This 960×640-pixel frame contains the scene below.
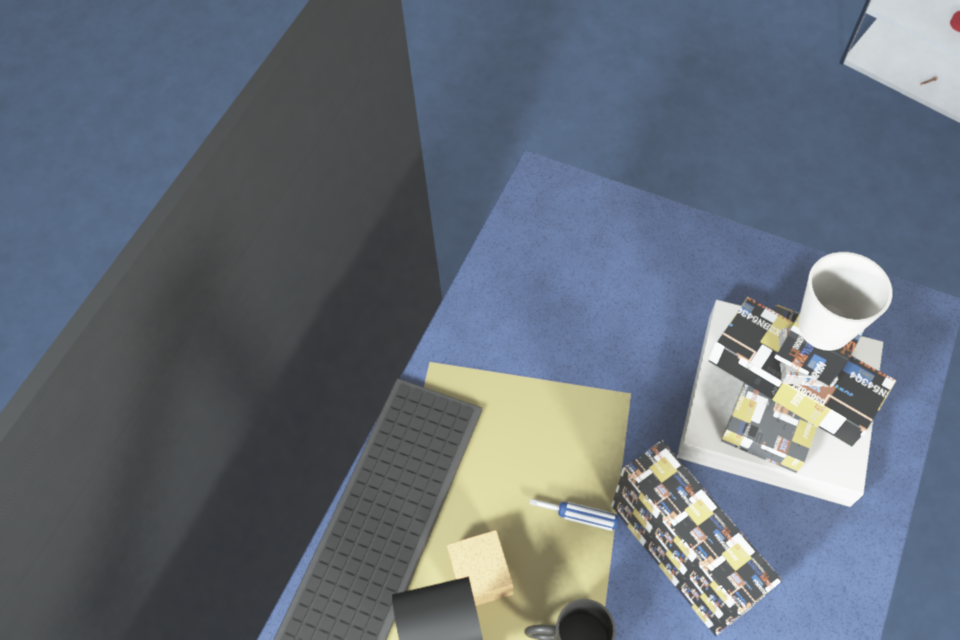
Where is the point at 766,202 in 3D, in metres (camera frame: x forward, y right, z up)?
(2.431, 0.750, 0.308)

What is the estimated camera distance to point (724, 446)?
1.210 metres

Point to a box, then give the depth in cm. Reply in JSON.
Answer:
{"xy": [482, 566], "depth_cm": 114.5}

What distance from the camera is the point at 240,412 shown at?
1.365 m

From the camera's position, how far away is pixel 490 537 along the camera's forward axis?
1.162m

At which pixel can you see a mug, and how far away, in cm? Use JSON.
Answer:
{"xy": [577, 623], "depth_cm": 115.7}

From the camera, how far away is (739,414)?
3.900ft

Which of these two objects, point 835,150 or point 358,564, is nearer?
point 358,564

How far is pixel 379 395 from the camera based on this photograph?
6.452ft

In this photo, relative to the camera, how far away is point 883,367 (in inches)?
51.72

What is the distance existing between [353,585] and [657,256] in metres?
0.655

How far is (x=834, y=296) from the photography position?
107.0 cm

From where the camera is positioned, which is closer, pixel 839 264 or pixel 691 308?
pixel 839 264

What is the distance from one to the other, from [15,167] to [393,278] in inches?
55.53

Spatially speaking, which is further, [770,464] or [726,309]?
[726,309]

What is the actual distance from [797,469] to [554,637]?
0.372m

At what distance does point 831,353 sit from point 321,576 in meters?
0.680

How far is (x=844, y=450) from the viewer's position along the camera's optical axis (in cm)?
120.2

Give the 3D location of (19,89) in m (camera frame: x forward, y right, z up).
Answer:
(2.704, -1.342, 0.672)
